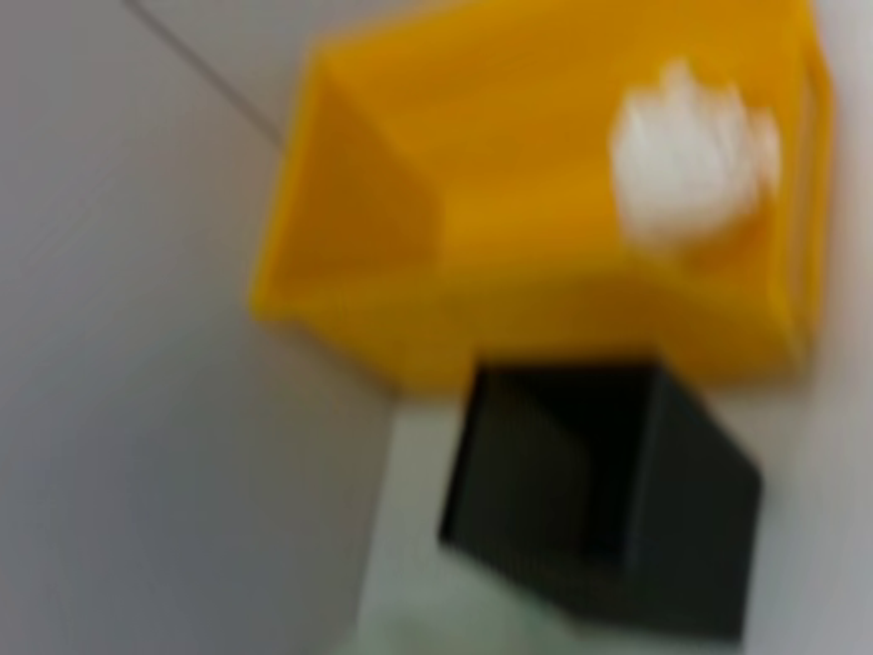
What does the pen holder measure across?
(a) 7.8 centimeters
(b) 12.4 centimeters
(b)
